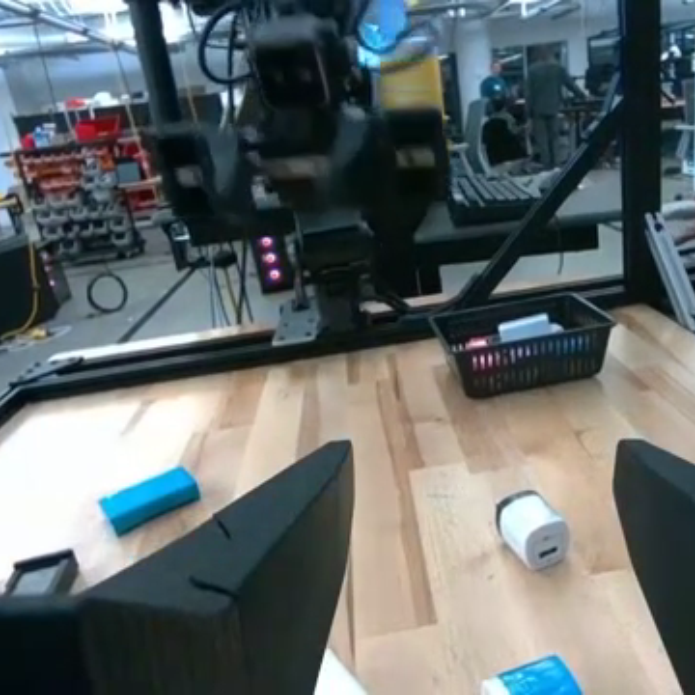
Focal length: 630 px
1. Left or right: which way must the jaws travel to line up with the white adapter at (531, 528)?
I'd say right.
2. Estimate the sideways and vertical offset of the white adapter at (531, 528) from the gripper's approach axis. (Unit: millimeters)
Move 44 millimeters right and 153 millimeters down.
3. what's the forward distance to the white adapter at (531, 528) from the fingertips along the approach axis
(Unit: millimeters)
Something like 195 millimeters.
